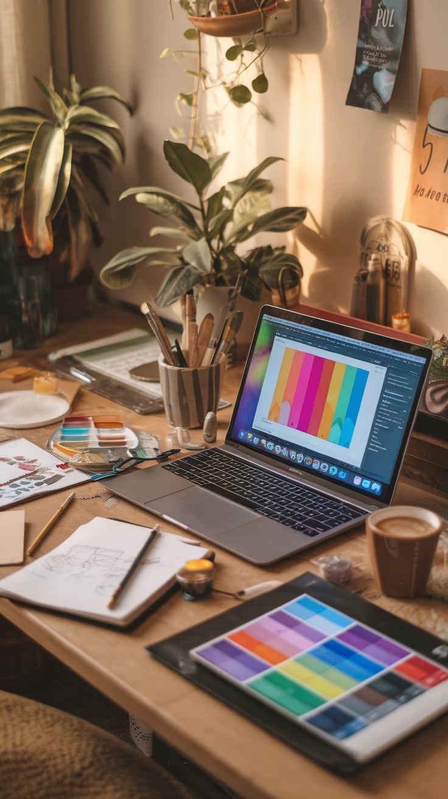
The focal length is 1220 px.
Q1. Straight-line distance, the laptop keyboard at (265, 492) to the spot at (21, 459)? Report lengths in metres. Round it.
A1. approx. 0.3m

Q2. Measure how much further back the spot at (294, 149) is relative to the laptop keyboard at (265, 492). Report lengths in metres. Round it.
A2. approx. 0.4m

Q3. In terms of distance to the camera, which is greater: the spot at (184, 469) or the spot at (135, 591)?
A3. the spot at (184, 469)

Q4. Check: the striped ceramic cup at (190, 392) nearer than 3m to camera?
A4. yes

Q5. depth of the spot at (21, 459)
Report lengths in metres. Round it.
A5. approx. 1.6m

